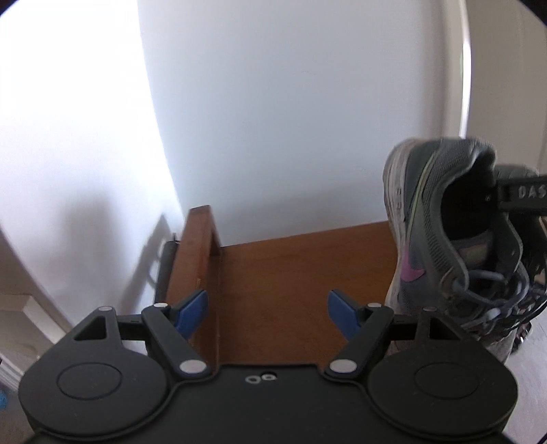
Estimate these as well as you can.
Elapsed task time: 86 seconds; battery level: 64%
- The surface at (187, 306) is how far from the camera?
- 0.117 metres
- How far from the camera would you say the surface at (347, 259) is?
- 0.390 metres
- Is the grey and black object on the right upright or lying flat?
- It is upright.
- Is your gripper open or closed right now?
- My gripper is open.
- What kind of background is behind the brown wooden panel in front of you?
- There is a plain white wall behind it.
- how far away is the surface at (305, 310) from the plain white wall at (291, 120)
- 0.316 metres
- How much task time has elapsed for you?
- 86 seconds
